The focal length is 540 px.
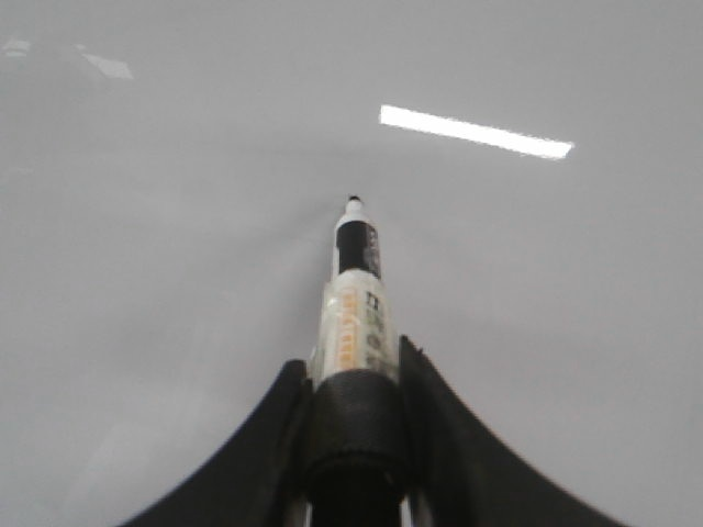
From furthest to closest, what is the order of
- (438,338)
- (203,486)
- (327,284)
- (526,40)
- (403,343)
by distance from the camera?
(438,338) → (526,40) → (327,284) → (403,343) → (203,486)

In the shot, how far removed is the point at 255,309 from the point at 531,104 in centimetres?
12.7

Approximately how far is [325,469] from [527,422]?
0.509 feet

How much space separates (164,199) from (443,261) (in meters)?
0.11

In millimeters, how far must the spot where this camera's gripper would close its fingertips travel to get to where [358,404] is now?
25

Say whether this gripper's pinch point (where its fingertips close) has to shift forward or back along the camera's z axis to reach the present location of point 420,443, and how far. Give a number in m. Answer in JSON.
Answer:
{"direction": "back", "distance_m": 0.035}

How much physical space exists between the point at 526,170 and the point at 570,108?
0.03m

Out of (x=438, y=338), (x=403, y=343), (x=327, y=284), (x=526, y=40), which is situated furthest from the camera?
(x=438, y=338)

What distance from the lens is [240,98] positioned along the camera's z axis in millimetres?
202

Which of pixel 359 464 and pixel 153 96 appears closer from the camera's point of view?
pixel 359 464

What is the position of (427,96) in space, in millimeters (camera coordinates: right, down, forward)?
(28, -56, 194)

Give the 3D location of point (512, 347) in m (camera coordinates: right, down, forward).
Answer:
(0.062, 0.036, 0.205)

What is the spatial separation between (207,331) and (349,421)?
14.2 centimetres

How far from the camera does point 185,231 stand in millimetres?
213

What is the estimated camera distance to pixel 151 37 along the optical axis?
0.664ft

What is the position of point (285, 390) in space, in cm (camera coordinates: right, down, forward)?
(-1.1, 2.5, 9.7)

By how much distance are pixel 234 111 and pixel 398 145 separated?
0.205 feet

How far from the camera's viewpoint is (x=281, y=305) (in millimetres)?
213

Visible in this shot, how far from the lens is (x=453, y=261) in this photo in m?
0.20

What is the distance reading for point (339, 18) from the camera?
19.4 centimetres

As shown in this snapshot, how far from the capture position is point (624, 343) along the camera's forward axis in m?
0.20

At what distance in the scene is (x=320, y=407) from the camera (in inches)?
3.58

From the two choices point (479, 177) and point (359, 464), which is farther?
point (479, 177)

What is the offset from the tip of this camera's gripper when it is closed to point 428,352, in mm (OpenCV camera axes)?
(28, 7, 93)

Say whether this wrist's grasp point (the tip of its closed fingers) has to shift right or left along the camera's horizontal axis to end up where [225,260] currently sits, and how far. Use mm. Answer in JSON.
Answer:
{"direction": "left", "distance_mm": 51}

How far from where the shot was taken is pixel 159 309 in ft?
0.72

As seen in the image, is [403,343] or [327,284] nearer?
[403,343]
